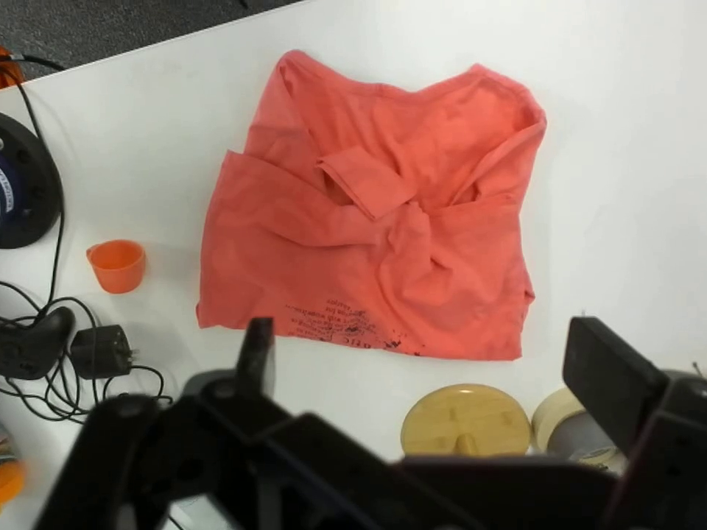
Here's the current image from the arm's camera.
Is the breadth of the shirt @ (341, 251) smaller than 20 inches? yes
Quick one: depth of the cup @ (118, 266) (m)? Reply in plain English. Seen from the camera, the cup @ (118, 266) lies at a depth of 0.618 meters.
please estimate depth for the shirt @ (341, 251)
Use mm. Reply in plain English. The distance between the lens and the shirt @ (341, 251) is 598 millimeters.
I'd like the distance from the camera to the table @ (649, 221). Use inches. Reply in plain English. The range from the camera to the table @ (649, 221) is 22.8 inches.
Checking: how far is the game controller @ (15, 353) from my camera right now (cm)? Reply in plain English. The game controller @ (15, 353) sits 64.7 centimeters from the camera.
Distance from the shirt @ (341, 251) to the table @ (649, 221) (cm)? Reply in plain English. The straight-line distance between the table @ (649, 221) and the shirt @ (341, 251) is 33.1 centimeters.
